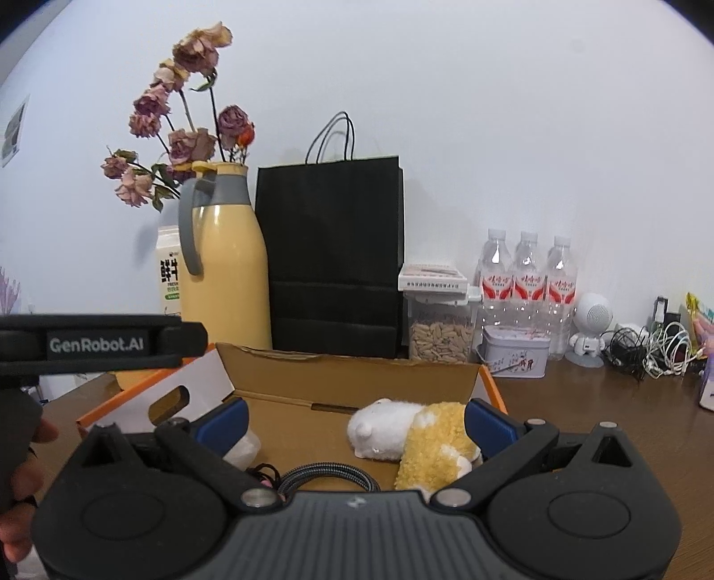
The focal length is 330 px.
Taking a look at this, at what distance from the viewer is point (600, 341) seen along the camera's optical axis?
500mm

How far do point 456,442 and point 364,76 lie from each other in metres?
0.638

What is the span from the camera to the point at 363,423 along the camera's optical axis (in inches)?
10.94

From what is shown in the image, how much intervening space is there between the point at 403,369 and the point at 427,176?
377mm

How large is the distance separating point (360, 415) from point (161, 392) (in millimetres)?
199

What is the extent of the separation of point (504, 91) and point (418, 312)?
45.9cm

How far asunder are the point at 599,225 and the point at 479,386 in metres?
0.453

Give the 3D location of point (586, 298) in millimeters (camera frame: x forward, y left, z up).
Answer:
(491, -407, 42)

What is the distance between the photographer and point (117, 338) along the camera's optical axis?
98mm

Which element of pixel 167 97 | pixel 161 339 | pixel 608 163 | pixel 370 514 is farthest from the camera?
pixel 608 163

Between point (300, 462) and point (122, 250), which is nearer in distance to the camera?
point (300, 462)

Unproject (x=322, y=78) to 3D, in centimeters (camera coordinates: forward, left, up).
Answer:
(53.1, 7.1, 48.9)

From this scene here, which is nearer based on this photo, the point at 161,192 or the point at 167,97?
the point at 167,97

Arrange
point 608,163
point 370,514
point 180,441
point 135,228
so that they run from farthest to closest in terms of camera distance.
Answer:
point 135,228 → point 608,163 → point 180,441 → point 370,514

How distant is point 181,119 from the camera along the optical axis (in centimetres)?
61.0

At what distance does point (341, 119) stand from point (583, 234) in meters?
0.510

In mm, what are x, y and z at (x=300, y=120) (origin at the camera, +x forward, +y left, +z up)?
(564, 115, 400)

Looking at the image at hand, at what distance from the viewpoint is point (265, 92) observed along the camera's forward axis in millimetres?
559

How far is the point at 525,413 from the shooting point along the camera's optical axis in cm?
36.3

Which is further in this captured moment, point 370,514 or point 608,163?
point 608,163

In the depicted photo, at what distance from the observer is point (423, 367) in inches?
13.58

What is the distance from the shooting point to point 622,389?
1.292 feet

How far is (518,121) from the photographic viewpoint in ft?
1.567
